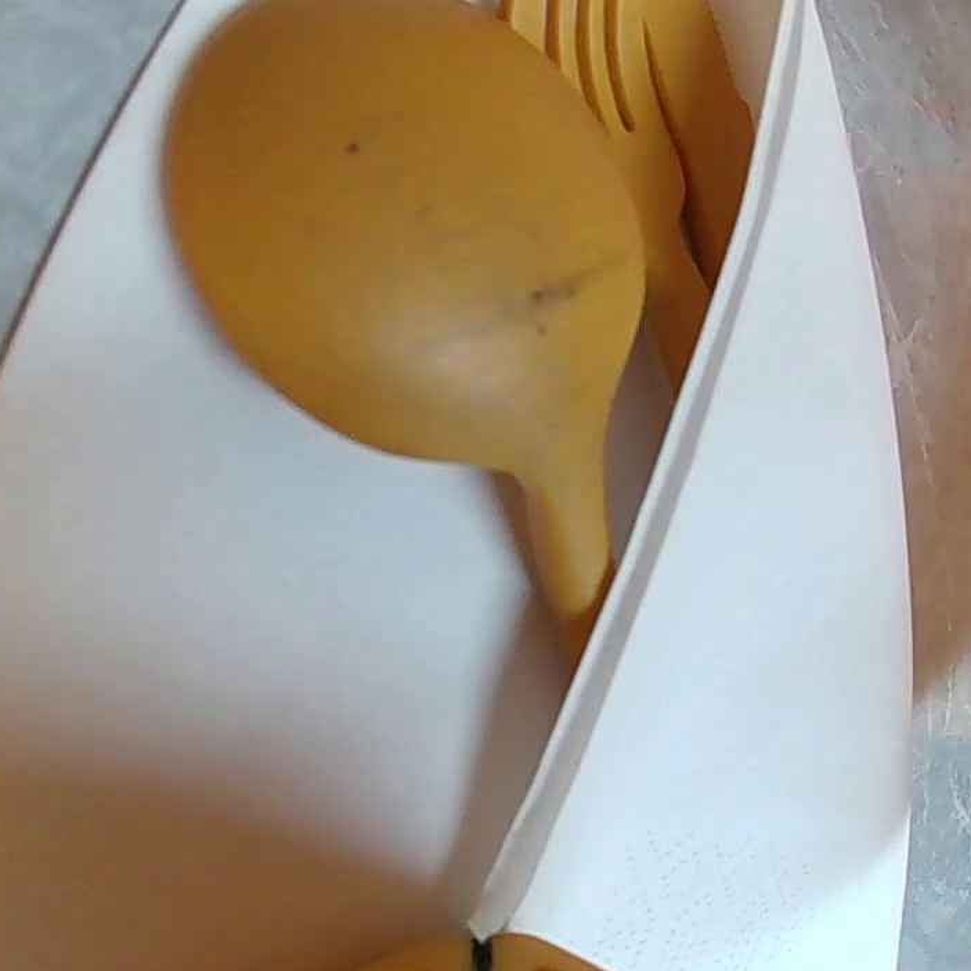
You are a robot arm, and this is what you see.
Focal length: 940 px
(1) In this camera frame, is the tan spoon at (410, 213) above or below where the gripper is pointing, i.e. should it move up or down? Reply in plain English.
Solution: Move the hand up.
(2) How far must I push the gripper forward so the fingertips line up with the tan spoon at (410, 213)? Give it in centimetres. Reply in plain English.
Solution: The tan spoon at (410, 213): 0.7 centimeters.
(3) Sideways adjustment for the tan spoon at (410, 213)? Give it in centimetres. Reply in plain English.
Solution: Just about 0.2 centimeters to the right.
